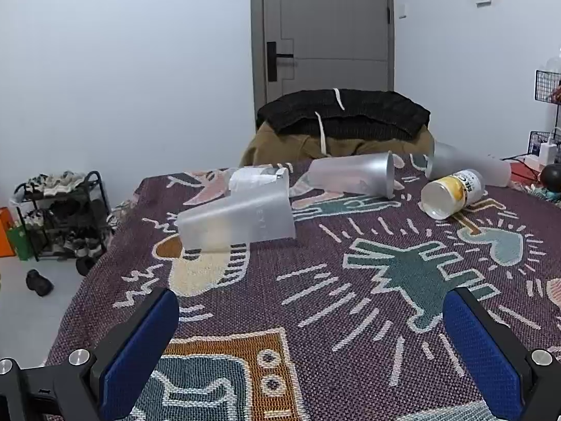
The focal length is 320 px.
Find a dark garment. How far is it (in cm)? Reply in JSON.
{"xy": [373, 116], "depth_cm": 85.2}
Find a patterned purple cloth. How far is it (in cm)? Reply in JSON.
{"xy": [384, 420], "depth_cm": 18.7}
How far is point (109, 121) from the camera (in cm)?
157.7
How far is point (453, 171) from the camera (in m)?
0.600
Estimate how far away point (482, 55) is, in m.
1.101
